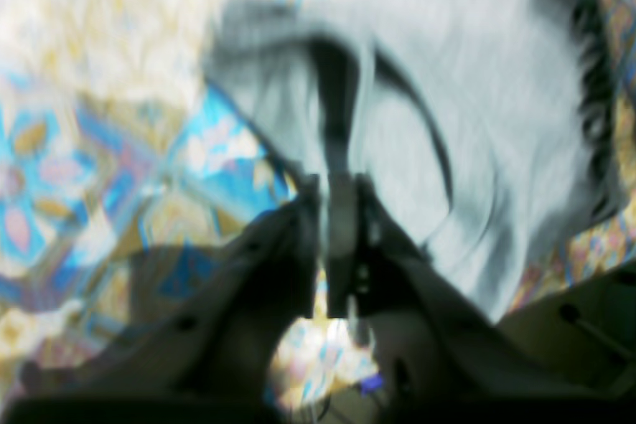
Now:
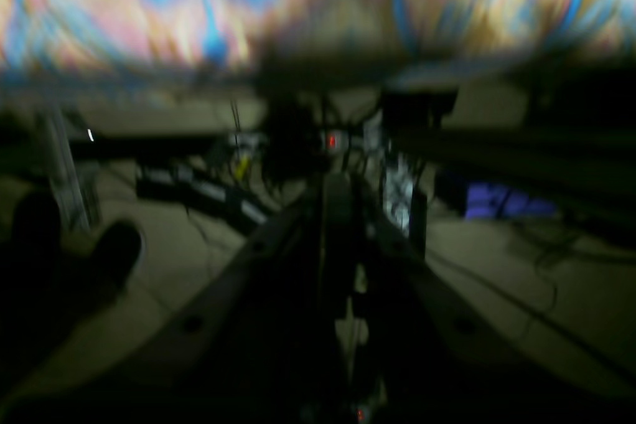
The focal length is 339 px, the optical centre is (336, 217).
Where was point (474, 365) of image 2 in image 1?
on the gripper
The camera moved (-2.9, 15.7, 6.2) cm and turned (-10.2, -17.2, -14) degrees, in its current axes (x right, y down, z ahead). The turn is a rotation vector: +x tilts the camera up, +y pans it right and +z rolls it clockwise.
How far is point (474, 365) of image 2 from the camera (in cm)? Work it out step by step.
Same point in image 1: it moves with the camera, so can't triangulate
Depth by eye ≈ 5.5 cm
